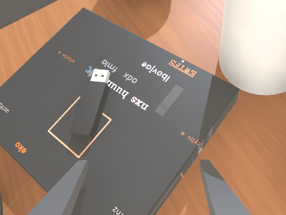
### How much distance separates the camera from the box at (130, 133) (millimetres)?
172

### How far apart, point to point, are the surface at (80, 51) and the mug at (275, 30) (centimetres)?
14.9

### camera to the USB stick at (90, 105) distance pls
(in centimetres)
17.7

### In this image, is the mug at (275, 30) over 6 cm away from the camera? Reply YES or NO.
YES

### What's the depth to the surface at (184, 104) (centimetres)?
17.3

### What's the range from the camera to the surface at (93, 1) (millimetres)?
273

